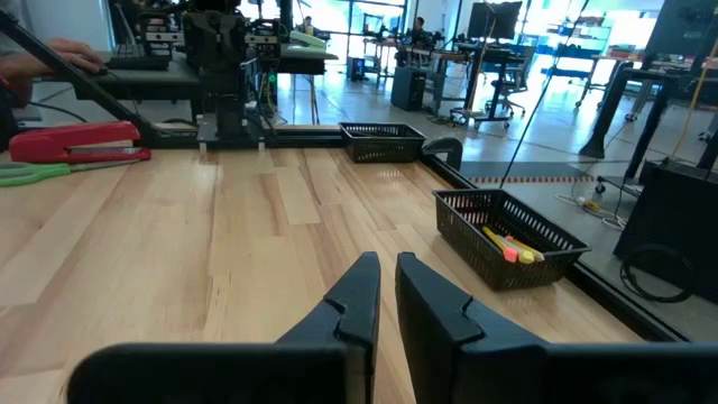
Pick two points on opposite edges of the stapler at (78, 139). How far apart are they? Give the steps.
True span ≈ 5.8 cm
Opposite edges: (78, 124), (80, 161)
Span in the image = √((80 − 78)² + (161 − 124)²) = 37 px
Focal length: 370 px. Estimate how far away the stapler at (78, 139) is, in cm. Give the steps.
Distance from the camera = focal length × true span / span in the image = 370 × 5.8 / 37 = 58.0 cm
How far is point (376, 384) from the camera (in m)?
0.272
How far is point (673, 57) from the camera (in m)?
2.719
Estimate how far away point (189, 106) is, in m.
1.000
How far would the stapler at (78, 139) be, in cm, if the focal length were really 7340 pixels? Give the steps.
Distance from the camera = focal length × true span / span in the image = 7340 × 5.8 / 37 = 1150.6 cm
